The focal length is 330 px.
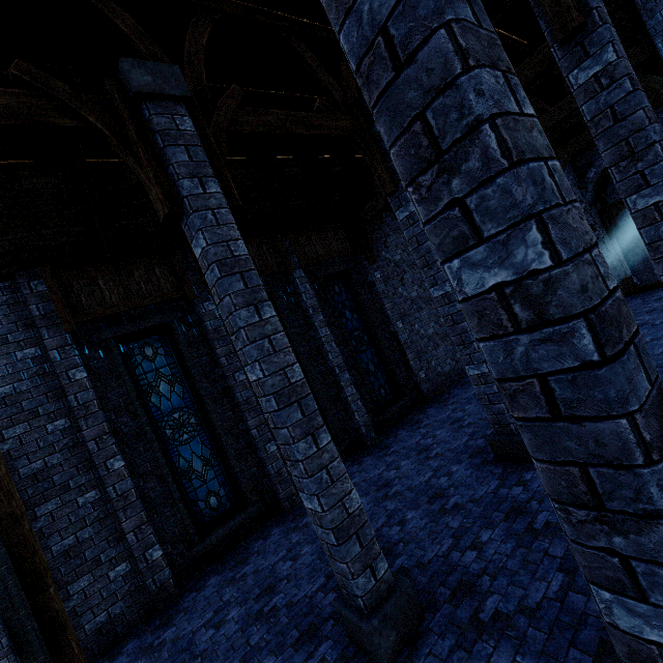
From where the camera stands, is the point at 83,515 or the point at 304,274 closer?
the point at 83,515

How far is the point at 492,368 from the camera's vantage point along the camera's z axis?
1.56 m

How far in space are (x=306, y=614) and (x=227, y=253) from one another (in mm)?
5115

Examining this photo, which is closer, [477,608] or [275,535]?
[477,608]

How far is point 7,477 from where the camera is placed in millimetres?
4750

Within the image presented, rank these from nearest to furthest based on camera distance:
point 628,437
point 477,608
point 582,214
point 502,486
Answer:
point 628,437
point 582,214
point 477,608
point 502,486

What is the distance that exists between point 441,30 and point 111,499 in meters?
8.27

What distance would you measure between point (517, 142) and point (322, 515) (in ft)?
12.3

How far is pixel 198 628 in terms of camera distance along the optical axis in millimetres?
5449

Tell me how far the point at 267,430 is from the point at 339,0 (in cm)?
812

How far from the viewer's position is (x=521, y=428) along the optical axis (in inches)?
61.1

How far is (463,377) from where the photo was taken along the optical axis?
12.9 meters

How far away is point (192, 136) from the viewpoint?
397 cm

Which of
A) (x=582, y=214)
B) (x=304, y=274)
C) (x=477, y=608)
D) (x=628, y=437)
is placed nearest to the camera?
(x=628, y=437)

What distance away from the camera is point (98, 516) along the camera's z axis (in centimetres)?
633

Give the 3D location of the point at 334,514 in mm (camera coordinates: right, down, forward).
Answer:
(29, 2037, 3693)

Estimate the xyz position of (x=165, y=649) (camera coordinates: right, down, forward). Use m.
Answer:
(-2.66, 5.09, 5.31)

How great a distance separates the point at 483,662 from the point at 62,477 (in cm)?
717

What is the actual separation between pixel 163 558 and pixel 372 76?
845 centimetres

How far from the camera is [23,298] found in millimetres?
6555

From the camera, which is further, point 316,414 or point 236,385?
point 236,385

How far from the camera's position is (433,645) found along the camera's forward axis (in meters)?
3.56

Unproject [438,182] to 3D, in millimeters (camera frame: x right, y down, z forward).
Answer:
(470, -652, 1454)
